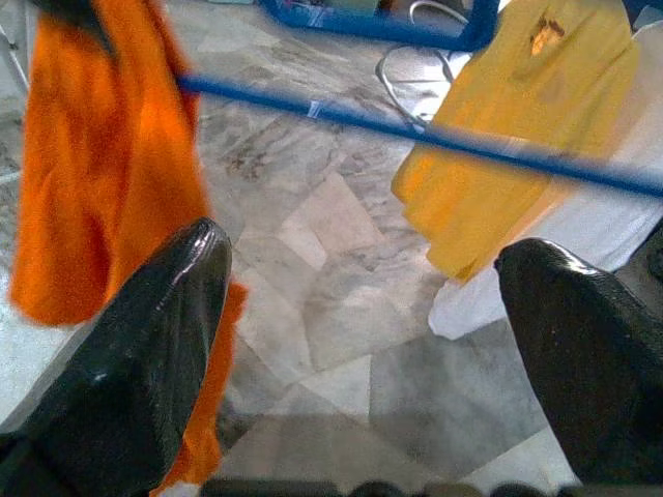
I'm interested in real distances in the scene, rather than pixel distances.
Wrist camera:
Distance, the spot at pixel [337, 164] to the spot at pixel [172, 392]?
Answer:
Approx. 54.8 inches
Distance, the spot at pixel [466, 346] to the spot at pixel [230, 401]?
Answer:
Approx. 23.1 inches
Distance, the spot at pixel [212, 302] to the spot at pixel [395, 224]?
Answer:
Approx. 48.5 inches
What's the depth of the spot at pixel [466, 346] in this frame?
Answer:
Approx. 41.3 inches
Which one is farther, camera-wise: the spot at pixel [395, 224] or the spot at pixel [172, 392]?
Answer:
The spot at pixel [395, 224]
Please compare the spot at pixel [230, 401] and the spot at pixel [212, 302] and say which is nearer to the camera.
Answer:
The spot at pixel [212, 302]
